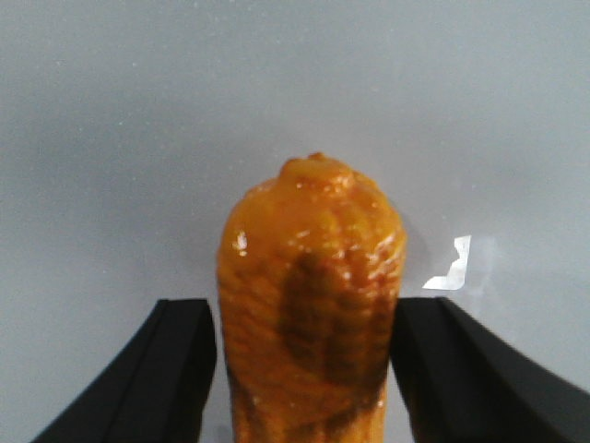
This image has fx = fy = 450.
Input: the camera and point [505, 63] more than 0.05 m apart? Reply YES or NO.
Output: YES
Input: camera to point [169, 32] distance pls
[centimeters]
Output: The camera is 12.5 cm from point [169, 32].
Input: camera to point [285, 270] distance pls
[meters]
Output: That's 0.089 m.
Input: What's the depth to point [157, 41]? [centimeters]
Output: I'd estimate 12.6 cm.
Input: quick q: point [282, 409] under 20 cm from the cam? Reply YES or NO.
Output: YES
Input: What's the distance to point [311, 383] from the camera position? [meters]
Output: That's 0.098 m.
